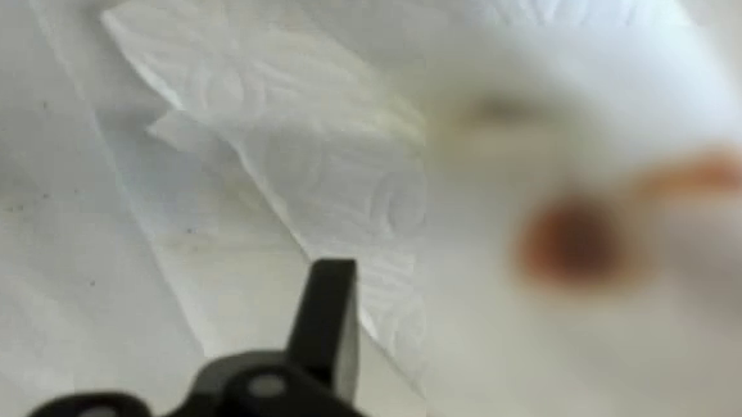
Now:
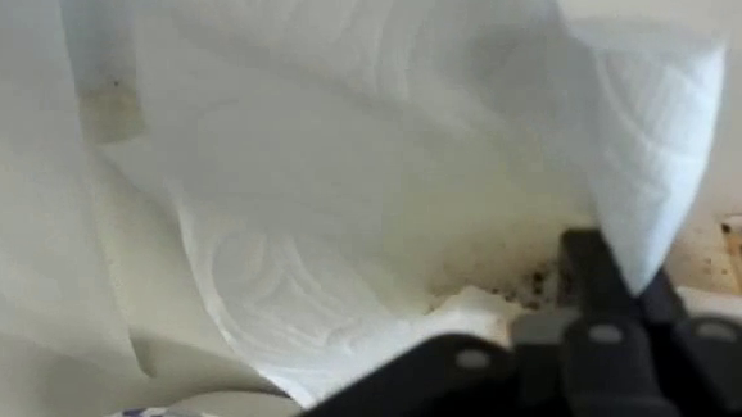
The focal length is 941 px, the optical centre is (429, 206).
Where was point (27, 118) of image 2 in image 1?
[130, 275]
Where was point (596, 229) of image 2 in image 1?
moved
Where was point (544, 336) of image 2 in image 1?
on the gripper
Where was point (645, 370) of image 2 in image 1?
on the gripper
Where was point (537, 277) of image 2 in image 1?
moved
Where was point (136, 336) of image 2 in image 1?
out of view
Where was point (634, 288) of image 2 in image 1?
on the gripper
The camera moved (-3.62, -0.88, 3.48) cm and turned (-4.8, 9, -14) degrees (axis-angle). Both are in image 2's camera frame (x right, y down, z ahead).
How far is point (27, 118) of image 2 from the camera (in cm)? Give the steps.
Match in image 1: (130, 275)
Lens distortion: small
Without the rotation = (130, 275) rotated by (4.8, -9, 14) degrees = (-40, 100)
Parallax in x = -40 - 27 = -67 px
Pixels from centre = -40 - 429 = -469 px
Depth = (focal length * move right - pixels from centre * move ahead) / parallax = (941 * (-3.62) - (-469) * 3.48) / (-67) = (-3406.42 - (-1632.12)) / (-67) = -1774.3 / (-67) = 26.5 cm
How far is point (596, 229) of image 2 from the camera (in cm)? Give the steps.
Match in image 1: it moved, so can't triangulate
Estimated depth: about 17.5 cm
